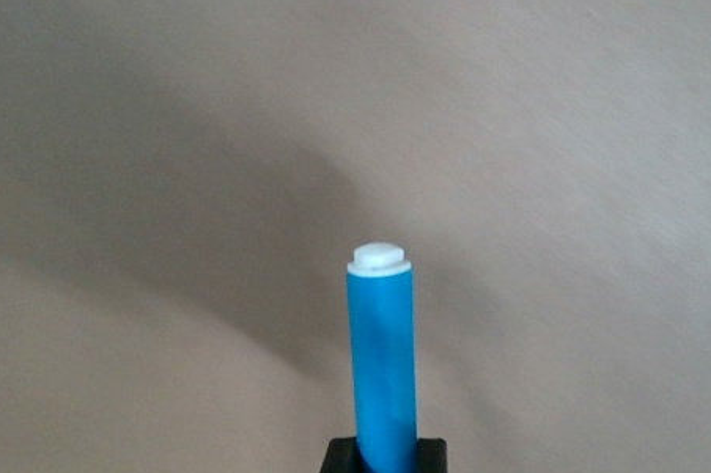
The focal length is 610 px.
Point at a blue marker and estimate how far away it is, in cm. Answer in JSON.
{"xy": [379, 272], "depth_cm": 13.2}
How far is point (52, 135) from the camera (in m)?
0.18
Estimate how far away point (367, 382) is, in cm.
13.7
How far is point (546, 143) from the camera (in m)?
0.19
